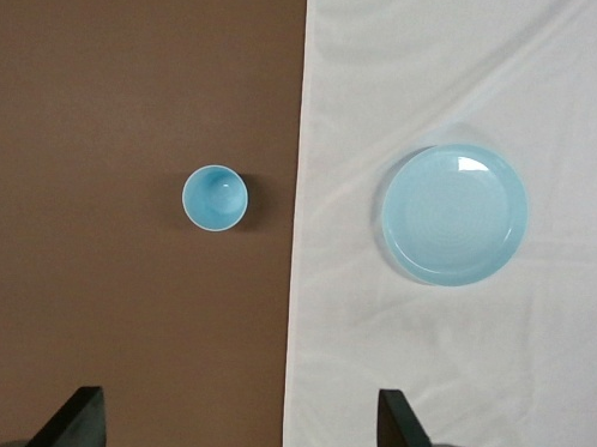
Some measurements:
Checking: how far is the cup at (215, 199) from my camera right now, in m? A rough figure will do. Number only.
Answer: 0.62
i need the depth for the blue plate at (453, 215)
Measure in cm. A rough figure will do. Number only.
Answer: 62
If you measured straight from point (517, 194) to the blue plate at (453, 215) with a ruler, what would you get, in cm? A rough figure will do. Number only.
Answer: 8
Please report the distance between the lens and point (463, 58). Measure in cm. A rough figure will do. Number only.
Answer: 60
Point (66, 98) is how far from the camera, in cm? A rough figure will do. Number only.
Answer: 60
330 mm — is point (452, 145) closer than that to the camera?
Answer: no
